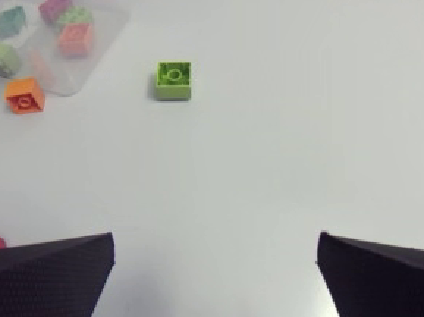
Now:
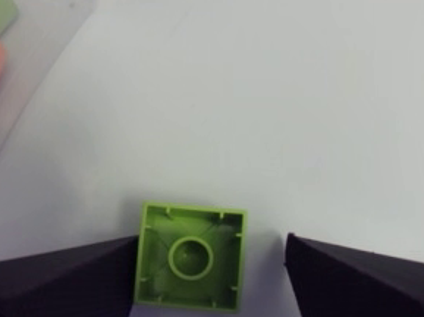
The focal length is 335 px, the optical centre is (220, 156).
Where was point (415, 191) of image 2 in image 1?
[267, 67]
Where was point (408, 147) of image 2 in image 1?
[263, 53]
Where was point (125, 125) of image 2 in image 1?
[148, 55]
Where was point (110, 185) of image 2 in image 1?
[144, 72]
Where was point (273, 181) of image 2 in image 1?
[204, 66]
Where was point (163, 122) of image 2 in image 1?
[163, 53]
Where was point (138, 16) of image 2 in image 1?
[149, 22]
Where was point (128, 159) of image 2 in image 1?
[150, 64]
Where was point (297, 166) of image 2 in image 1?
[213, 61]
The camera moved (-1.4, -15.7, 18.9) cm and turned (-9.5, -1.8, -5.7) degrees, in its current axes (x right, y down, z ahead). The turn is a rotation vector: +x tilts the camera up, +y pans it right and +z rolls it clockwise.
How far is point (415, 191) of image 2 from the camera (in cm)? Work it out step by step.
Match in image 1: (267, 67)
Lens distortion: too large to triangulate
Estimated depth: about 12.7 cm
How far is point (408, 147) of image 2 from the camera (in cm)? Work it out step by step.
Match in image 1: (263, 53)
Lens distortion: too large to triangulate
Estimated depth: about 13.3 cm
